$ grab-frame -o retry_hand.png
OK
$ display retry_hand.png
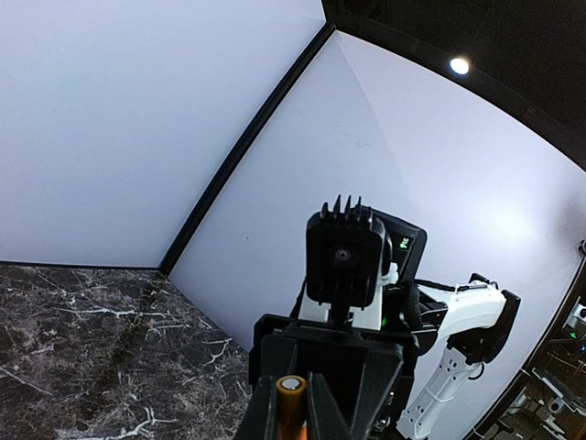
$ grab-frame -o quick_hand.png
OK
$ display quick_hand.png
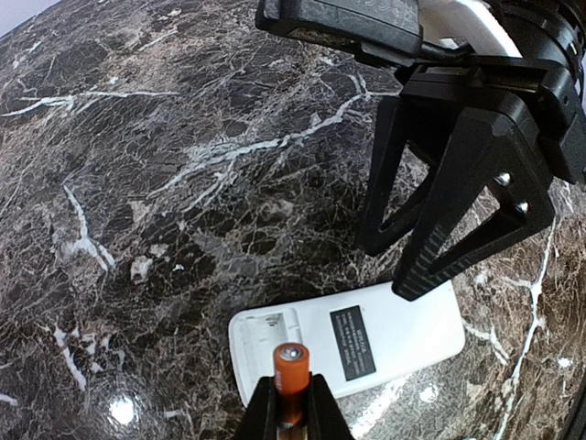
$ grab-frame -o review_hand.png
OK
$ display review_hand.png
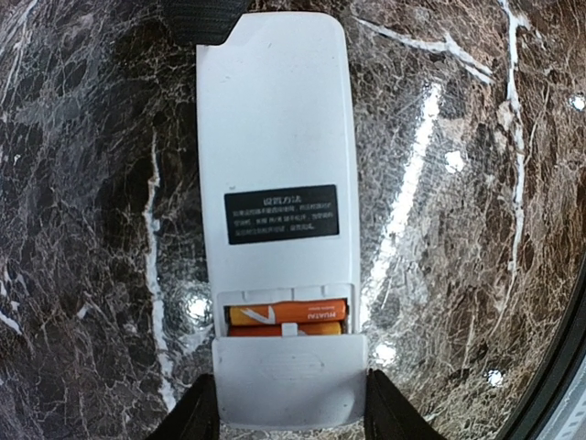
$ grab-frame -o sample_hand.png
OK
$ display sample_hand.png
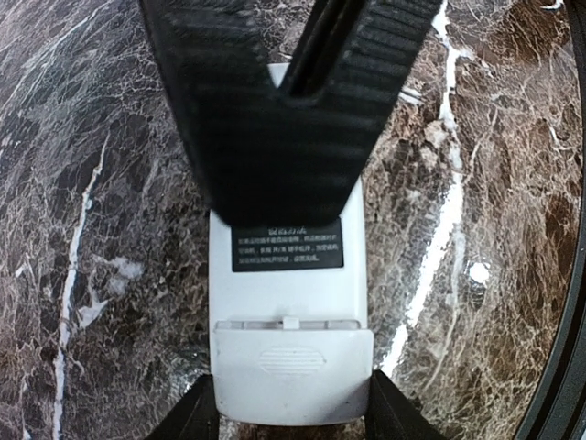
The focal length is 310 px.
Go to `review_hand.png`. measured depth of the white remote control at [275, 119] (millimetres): 99
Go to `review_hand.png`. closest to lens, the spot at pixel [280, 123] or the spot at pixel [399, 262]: spot at pixel [280, 123]
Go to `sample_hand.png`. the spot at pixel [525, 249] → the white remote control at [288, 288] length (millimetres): 112
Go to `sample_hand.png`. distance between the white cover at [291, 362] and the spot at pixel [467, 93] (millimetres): 150
